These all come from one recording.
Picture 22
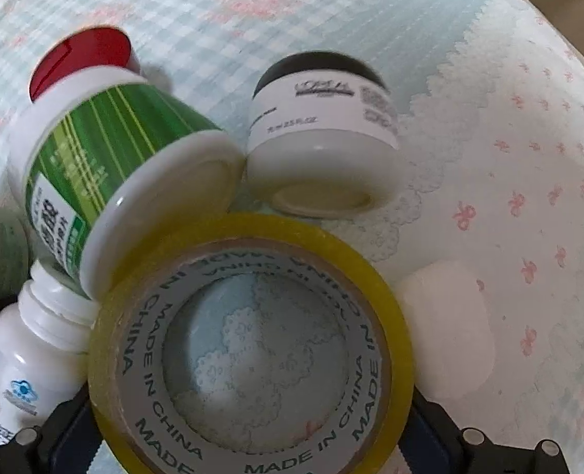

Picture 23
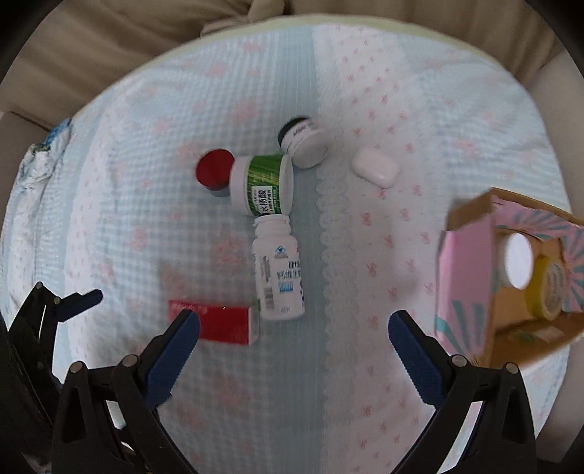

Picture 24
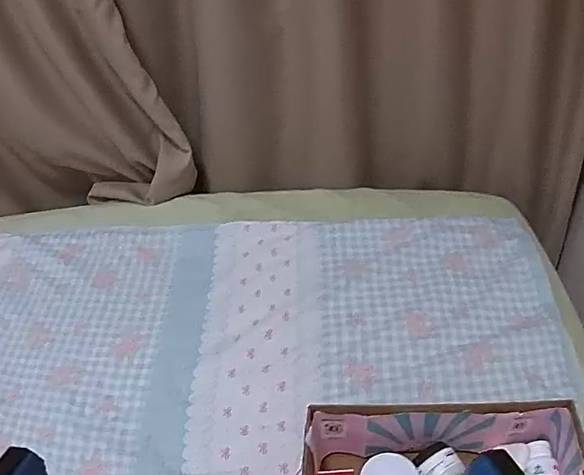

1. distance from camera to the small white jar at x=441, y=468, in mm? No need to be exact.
512 millimeters
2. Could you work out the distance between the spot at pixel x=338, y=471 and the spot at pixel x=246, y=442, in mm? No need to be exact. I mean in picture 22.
56 millimeters
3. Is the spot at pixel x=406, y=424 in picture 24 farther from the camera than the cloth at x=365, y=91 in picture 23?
Yep
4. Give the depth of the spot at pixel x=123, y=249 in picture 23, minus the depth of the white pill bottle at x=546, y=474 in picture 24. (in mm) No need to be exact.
-182 millimeters
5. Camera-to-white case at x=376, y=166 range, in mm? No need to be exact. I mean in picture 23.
254 millimeters
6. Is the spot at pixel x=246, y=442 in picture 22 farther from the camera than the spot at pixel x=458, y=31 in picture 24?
Nope
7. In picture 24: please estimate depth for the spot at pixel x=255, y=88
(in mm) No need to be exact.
935 millimeters
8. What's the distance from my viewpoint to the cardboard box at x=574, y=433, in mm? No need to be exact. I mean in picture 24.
475 millimeters
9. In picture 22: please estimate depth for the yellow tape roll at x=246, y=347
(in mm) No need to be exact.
134 millimeters
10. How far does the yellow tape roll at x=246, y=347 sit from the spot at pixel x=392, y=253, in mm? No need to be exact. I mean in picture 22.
81 millimeters
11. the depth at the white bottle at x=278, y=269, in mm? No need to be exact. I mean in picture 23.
223 millimeters
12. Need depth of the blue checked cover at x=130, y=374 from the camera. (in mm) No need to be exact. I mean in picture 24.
692 millimeters
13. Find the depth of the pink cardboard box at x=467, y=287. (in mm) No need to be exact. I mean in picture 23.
180 millimeters
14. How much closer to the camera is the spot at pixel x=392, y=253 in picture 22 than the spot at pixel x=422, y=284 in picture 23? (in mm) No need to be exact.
86 millimeters
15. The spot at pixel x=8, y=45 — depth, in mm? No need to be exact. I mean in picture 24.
826 millimeters
